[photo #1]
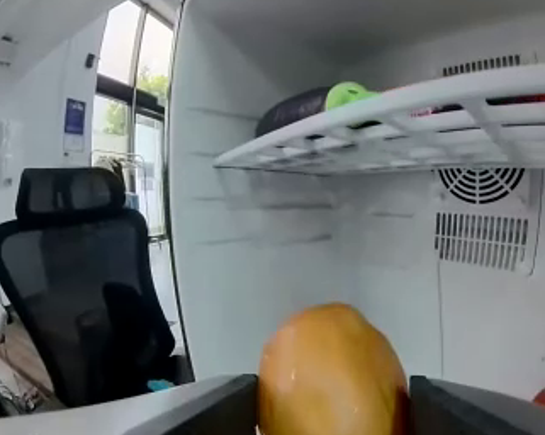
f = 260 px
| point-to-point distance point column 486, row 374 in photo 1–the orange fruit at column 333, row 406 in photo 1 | 22 cm |
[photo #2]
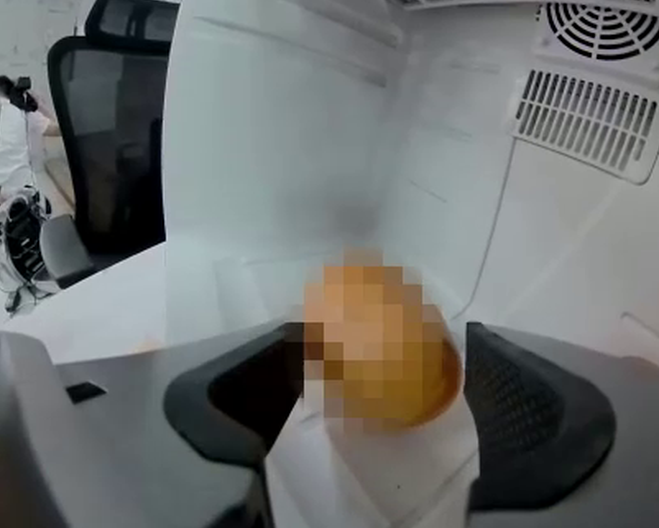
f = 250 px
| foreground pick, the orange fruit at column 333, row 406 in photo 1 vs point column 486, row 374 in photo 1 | the orange fruit at column 333, row 406 in photo 1 |
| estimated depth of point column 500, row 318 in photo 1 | 16 cm |
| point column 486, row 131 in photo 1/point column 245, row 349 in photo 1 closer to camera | point column 486, row 131 in photo 1 |
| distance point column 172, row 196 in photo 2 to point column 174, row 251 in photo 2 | 5 cm |
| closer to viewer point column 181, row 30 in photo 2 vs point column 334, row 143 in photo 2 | point column 181, row 30 in photo 2 |
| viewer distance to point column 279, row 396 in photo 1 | 8 cm |
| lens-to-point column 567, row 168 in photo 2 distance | 10 cm |
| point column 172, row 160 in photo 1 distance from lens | 22 cm |
